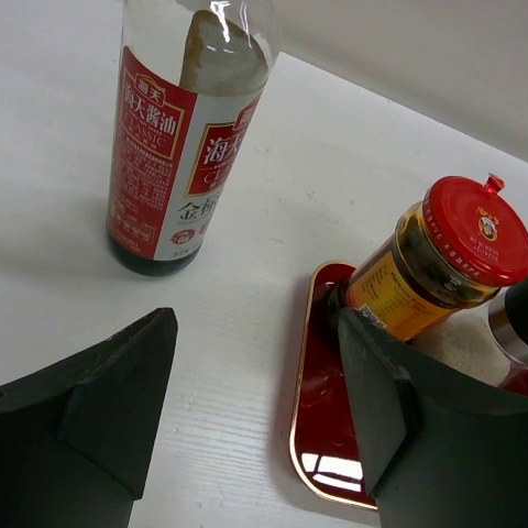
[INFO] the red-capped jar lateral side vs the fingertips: Right.
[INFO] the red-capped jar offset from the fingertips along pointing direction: 5.6 cm.
